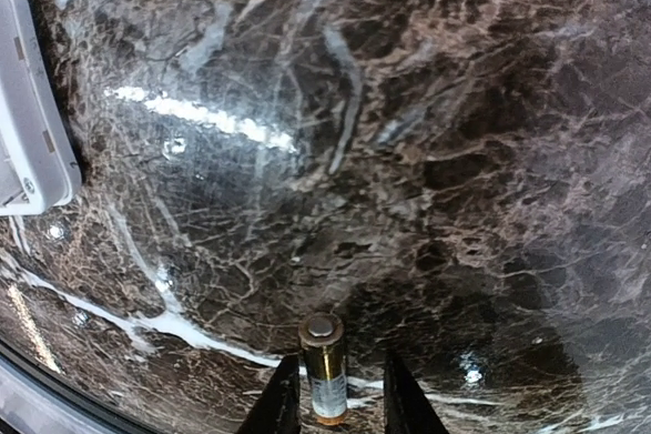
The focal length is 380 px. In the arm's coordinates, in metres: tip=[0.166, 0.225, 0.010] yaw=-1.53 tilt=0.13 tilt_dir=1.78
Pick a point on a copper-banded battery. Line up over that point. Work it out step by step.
Copper-banded battery: pixel (322, 329)
Going straight down, the gripper lands at: (341, 370)
Offset right in the picture ~ -0.004 m
Offset up in the picture ~ 0.019 m
Picture right, in the arm's axes = (cos(yaw), sin(yaw)) = (cos(-1.53), sin(-1.53)) = (0.041, -0.999)
Picture up, in the arm's axes = (-sin(yaw), cos(yaw)) = (0.999, 0.041)
Move = offset right * picture right + offset up * picture up = -0.004 * (0.041, -0.999) + 0.019 * (0.999, 0.041) = (0.019, 0.005) m
New position = tip + move = (0.166, 0.225) + (0.019, 0.005) = (0.185, 0.230) m
Distance to move = sqrt(0.019**2 + 0.005**2) = 0.01965 m
Lined up to begin with (within 0.02 m)? 0.01965 < 0.02, so yes
